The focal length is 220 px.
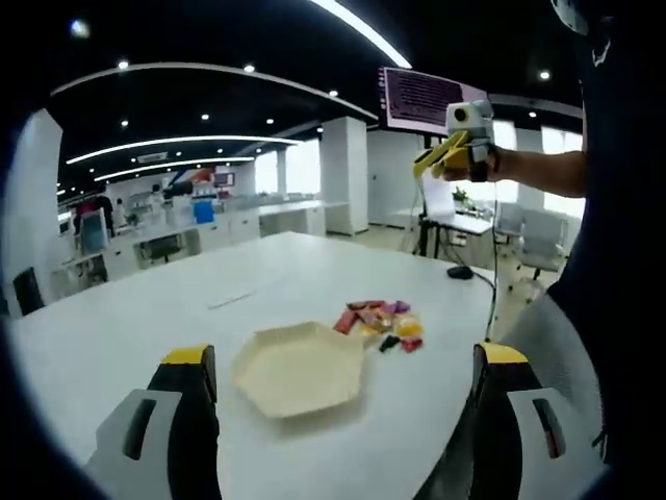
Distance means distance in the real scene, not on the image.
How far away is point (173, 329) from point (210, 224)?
2.10 m

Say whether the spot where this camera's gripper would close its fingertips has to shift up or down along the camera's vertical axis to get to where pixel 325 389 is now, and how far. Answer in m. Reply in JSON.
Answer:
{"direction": "down", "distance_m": 0.150}

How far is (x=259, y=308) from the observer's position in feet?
1.68

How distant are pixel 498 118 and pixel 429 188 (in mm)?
4163

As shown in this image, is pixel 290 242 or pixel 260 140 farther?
pixel 260 140

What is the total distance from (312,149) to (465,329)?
5.63m

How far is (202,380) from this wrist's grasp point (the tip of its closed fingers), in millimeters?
80

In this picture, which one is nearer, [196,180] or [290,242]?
[290,242]

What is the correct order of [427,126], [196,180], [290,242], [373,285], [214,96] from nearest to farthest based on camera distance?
[373,285]
[427,126]
[290,242]
[214,96]
[196,180]

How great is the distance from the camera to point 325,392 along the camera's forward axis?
10.81 inches

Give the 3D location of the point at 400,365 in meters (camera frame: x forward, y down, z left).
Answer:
(0.330, 0.189, -0.098)

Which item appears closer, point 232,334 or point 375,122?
point 232,334

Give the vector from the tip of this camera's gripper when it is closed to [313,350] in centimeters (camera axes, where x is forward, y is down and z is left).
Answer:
(24.3, 12.4, 4.8)

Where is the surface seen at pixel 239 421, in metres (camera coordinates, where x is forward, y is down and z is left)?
(0.209, 0.228, 0.139)

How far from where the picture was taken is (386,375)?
0.31 m

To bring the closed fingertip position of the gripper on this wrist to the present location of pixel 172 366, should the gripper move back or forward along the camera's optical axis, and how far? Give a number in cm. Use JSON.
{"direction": "back", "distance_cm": 5.6}

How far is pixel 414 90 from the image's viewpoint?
0.73m

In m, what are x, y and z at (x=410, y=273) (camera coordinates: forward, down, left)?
(0.717, 0.068, -0.231)

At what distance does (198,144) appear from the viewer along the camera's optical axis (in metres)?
4.57

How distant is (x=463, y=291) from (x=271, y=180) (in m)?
5.79

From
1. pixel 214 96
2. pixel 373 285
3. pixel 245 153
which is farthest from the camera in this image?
pixel 245 153

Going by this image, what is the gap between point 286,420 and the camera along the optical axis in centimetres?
22.5

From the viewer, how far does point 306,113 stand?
4027mm

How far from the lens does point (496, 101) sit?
236.5 centimetres

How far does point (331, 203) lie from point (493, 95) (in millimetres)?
3593

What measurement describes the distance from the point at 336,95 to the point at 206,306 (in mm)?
3760

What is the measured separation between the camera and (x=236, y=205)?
3.74 metres
